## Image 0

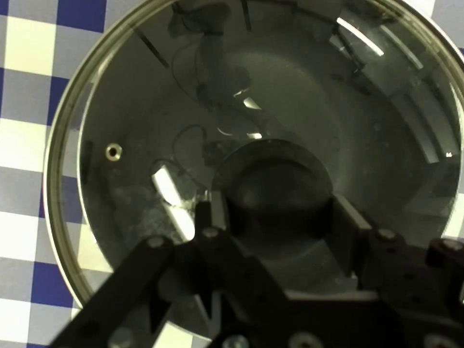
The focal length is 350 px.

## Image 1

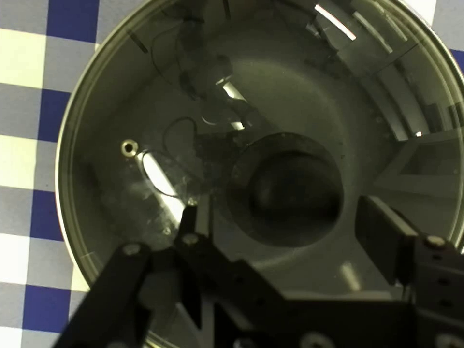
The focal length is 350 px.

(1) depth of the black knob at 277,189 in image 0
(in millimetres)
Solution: 155mm
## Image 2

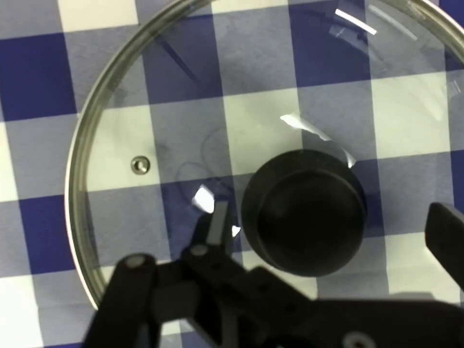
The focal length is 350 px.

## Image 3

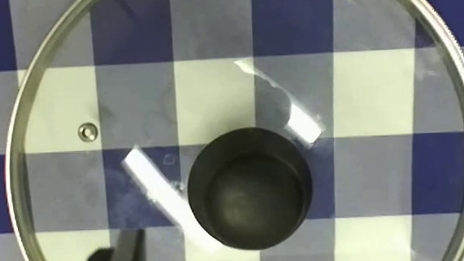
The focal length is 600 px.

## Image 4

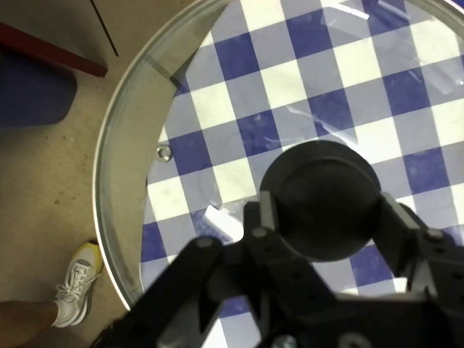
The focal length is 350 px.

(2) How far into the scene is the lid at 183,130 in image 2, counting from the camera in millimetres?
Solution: 201mm
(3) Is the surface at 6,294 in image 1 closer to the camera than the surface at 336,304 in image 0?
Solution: no
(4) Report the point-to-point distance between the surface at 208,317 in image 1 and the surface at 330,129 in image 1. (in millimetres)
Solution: 228mm
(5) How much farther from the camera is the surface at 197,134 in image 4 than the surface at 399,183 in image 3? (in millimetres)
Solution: 85mm
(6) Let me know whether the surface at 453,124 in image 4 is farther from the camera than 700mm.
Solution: no
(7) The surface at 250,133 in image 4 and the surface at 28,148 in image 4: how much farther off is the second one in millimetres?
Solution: 856mm
